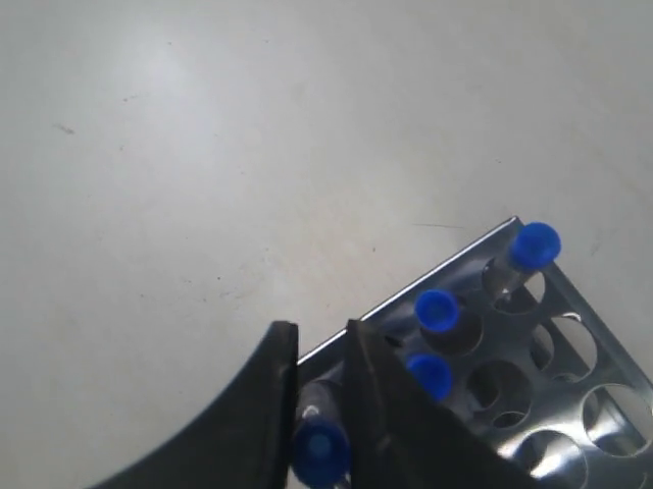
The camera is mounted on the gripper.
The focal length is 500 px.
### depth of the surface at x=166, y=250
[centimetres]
26.9 centimetres

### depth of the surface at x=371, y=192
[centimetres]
26.7 centimetres

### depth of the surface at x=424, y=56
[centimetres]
28.3 centimetres

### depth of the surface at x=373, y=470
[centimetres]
7.6 centimetres

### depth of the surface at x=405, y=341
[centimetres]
16.7 centimetres

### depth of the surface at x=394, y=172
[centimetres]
26.8 centimetres

